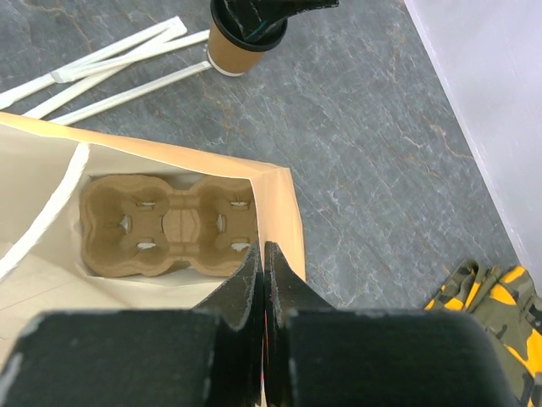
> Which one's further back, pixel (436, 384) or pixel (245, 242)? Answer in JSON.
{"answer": "pixel (245, 242)"}
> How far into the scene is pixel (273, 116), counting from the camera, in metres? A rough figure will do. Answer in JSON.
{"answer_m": 0.47}
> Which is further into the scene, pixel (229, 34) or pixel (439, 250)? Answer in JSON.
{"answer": "pixel (439, 250)"}
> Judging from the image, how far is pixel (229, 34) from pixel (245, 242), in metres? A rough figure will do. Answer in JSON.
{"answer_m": 0.22}
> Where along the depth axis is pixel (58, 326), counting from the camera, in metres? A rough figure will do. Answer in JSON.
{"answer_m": 0.03}
